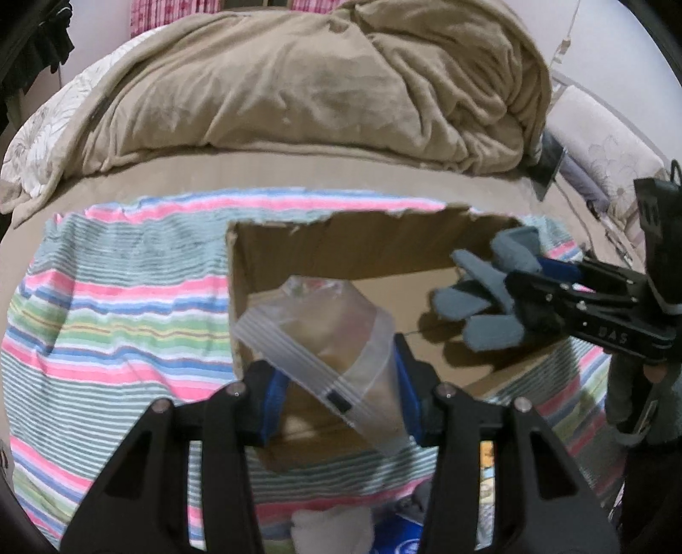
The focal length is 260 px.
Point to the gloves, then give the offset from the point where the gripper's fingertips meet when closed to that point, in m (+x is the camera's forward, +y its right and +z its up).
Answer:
[482, 298], offset (0.033, 0.101, 0.019)

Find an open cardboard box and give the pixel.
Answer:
(341,243)

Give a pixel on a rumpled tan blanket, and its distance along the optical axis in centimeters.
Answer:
[320,85], 29.8 centimeters

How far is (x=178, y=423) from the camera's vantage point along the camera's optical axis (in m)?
0.062

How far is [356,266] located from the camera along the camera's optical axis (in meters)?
0.197

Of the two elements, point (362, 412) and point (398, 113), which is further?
point (398, 113)

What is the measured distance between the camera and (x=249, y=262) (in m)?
0.160

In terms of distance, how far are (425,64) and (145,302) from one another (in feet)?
1.647

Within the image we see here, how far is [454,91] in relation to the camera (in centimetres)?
32.8

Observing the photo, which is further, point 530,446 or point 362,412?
point 362,412

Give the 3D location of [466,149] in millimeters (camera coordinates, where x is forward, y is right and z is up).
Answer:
(407, 242, 238)

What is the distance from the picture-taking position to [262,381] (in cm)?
8.4

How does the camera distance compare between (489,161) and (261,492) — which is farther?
(489,161)

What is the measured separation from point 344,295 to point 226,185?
0.877 feet

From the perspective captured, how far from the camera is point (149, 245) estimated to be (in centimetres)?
19.8

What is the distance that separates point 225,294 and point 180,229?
81 mm

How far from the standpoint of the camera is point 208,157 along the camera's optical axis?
32.3 centimetres

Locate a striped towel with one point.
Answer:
[111, 307]

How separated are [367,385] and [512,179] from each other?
688 mm

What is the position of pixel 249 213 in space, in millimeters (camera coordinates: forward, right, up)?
(220, -80, 56)

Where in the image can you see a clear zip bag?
[324, 341]

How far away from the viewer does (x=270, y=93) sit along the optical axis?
0.285 metres
